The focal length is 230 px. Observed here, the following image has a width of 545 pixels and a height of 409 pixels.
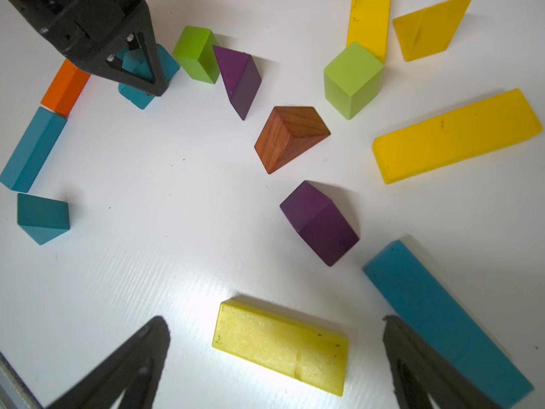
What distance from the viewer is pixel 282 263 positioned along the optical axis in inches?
6.91

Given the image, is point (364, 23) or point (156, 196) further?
point (156, 196)

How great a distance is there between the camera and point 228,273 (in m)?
0.184

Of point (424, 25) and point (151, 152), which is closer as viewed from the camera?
point (424, 25)

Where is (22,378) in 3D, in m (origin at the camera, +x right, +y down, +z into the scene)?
(-0.225, 0.146, 0.209)

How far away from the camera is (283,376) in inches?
6.35

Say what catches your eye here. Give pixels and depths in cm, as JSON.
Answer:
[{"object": "green cube", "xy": [351, 79], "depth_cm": 15.8}, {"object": "short yellow bar", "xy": [280, 348], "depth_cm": 15.2}, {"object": "brown wedge", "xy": [290, 138], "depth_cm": 16.2}, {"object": "orange bar", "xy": [65, 89], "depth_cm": 25.7}, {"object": "teal bar", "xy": [445, 318], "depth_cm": 13.4}]

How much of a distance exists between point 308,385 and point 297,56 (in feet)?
0.806

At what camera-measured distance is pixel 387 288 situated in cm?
14.3

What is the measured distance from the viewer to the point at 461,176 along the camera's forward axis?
157 millimetres

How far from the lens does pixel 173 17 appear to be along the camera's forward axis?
0.256 meters

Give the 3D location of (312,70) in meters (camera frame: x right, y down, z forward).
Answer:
(0.035, -0.111, 0.201)

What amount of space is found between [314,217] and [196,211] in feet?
0.355

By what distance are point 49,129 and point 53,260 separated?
0.137m

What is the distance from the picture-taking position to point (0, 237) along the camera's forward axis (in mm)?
252

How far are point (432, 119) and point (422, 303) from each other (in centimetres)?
11.0

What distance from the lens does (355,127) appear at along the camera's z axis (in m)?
0.181
